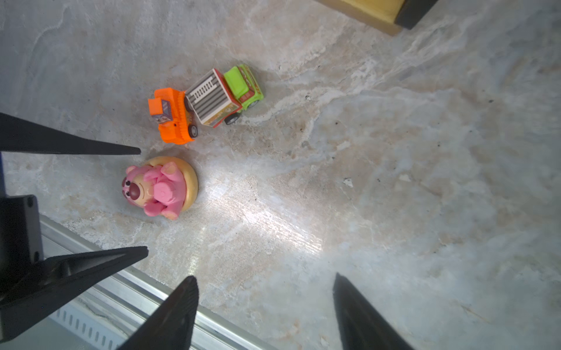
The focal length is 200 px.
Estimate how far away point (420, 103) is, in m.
0.148
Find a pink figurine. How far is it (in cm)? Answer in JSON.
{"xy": [160, 186], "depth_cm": 16.9}
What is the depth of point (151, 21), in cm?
18.1
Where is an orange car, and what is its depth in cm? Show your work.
Location: (170, 114)
Edges: (156, 121), (187, 111)
Apparent size = √((187 − 156)² + (121 − 111)²) = 33 px
True size ≈ 2.6 cm
Depth = focal length × true size ÷ apparent size = 200 × 2.6 ÷ 33 = 15.8 cm
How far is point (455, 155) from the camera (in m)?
0.148
